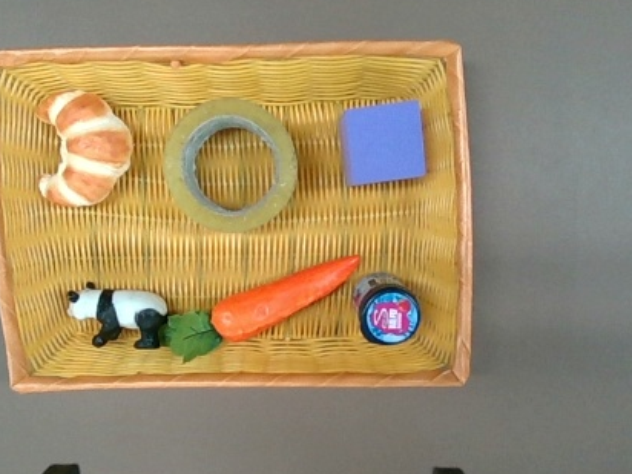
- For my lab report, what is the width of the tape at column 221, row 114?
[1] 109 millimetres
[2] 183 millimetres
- 1
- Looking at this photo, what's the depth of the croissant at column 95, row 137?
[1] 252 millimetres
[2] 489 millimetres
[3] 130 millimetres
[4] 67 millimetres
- 2
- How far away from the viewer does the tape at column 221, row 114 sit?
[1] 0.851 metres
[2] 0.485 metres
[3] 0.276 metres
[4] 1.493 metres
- 2
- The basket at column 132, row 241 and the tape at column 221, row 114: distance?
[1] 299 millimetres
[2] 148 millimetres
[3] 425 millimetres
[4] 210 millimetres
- 2
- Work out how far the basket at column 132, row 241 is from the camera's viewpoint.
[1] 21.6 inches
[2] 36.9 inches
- 1
